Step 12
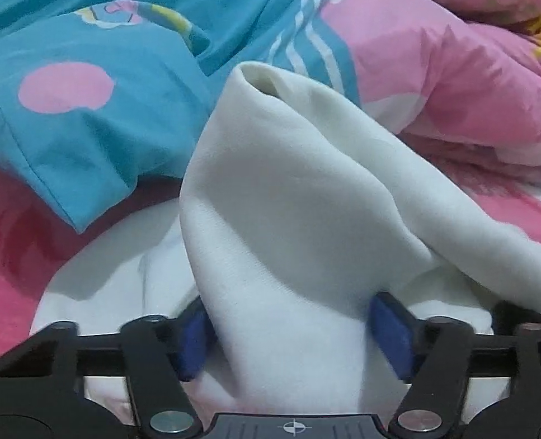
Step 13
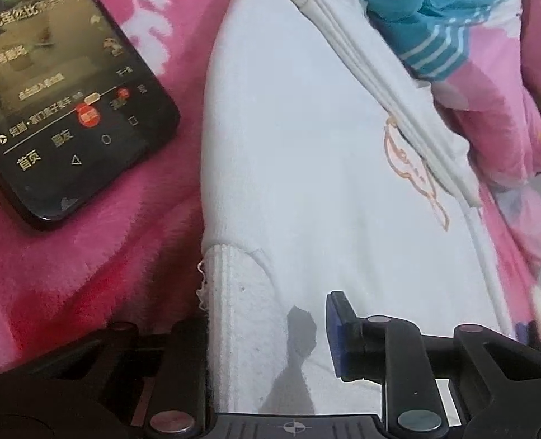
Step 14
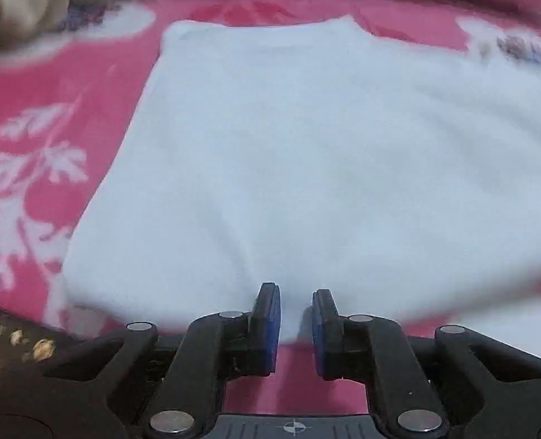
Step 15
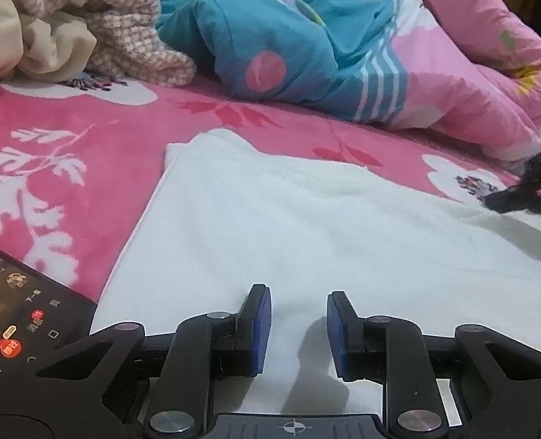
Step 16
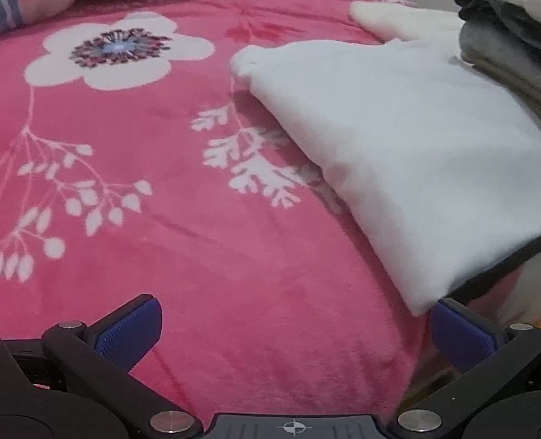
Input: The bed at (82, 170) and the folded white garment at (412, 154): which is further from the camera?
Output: the bed
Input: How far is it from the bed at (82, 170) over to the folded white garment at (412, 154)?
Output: Close to 24 centimeters.
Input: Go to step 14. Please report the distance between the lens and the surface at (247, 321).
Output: Depth: 11 centimeters.
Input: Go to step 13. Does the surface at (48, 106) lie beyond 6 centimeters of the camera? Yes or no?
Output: Yes
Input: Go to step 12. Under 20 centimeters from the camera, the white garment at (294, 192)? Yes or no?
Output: Yes
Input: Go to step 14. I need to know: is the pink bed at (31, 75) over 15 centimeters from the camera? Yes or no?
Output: Yes
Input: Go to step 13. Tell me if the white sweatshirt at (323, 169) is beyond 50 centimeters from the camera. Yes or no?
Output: No
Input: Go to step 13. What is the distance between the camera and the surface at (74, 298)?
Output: Around 10 centimeters.
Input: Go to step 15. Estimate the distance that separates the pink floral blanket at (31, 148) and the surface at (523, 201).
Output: I'd say 39 centimeters.
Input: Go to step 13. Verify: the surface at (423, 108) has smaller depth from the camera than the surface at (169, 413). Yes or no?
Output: No
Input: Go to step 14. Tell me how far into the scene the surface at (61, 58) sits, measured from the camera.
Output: Around 31 centimeters.
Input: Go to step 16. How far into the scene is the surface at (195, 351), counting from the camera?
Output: Close to 21 centimeters.
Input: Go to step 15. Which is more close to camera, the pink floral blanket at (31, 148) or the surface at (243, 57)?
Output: the pink floral blanket at (31, 148)
